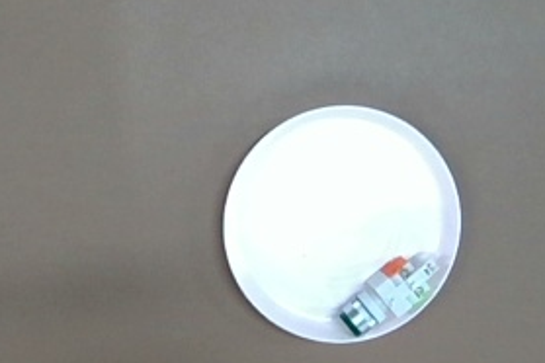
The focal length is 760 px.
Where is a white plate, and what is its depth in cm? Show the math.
Location: (344, 188)
Opposite edges: (258, 308), (426, 140)
Apparent size = √((426 - 258)² + (308 - 140)²) = 238 px
True size ≈ 18.5 cm
Distance = focal length · true size / apparent size = 760 · 18.5 / 238 = 59.1 cm
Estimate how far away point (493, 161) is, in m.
0.595
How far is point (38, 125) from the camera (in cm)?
59.0
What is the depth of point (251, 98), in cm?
58.7
